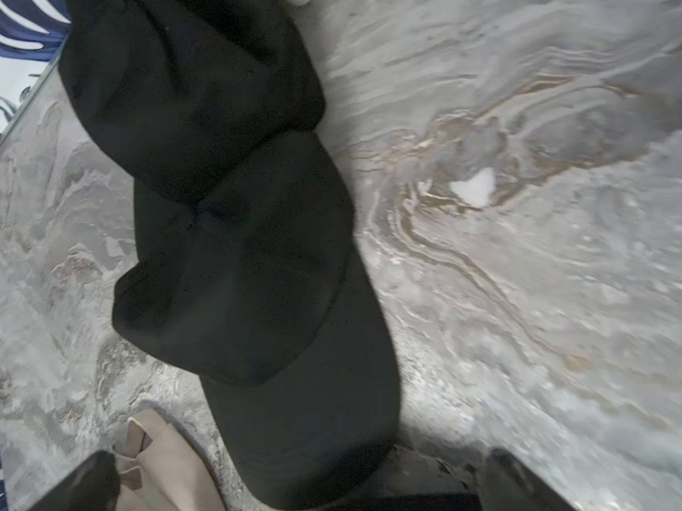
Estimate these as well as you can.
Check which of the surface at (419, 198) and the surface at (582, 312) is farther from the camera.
the surface at (419, 198)
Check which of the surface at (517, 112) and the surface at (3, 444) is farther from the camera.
the surface at (3, 444)
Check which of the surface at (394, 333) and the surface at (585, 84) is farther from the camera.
the surface at (394, 333)
